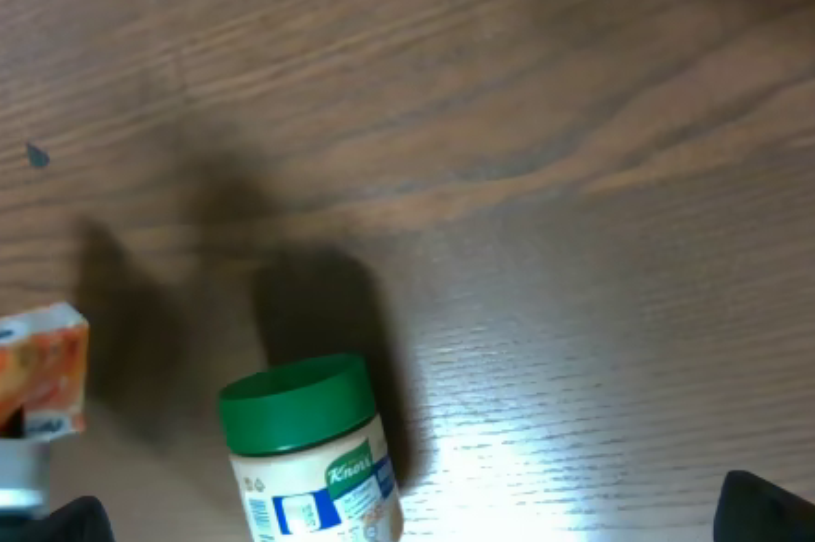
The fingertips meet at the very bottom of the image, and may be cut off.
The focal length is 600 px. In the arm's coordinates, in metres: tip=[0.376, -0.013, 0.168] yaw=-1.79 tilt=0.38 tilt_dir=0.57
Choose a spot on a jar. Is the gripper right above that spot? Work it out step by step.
Jar: at (303, 428)
Going straight down, the gripper lands at: (510, 334)
Offset right in the picture ≈ -0.072 m
Offset up in the picture ≈ -0.029 m
Picture right, in the arm's axes = (cos(yaw), sin(yaw)) = (cos(-1.79), sin(-1.79)) = (-0.217, -0.976)
Picture up, in the arm's axes = (-sin(yaw), cos(yaw)) = (0.976, -0.217)
Move = offset right × picture right + offset up × picture up = -0.072 × (-0.217, -0.976) + (-0.029) × (0.976, -0.217) = (-0.013, 0.077) m
New position = tip + move = (0.376, -0.013) + (-0.013, 0.077) = (0.363, 0.064) m
Distance to move = √((-0.013)² + 0.077²) = 0.078 m
Lined up (within 0.02 m)? 0.078 ≥ 0.02, so no
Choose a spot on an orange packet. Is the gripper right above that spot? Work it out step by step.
Orange packet: at (21, 354)
Going straight down, the gripper lands at: (510, 334)
Offset right in the picture ≈ -0.213 m
Offset up in the picture ≈ -0.011 m
Picture right, in the arm's axes = (cos(yaw), sin(yaw)) = (cos(-1.79), sin(-1.79)) = (-0.217, -0.976)
Picture up, in the arm's axes = (-sin(yaw), cos(yaw)) = (0.976, -0.217)
Move = offset right × picture right + offset up × picture up = -0.213 × (-0.217, -0.976) + (-0.011) × (0.976, -0.217) = (0.035, 0.210) m
New position = tip + move = (0.376, -0.013) + (0.035, 0.210) = (0.411, 0.197) m
Distance to move = √(0.035² + 0.210²) = 0.213 m
Lined up (within 0.02 m)? 0.213 ≥ 0.02, so no
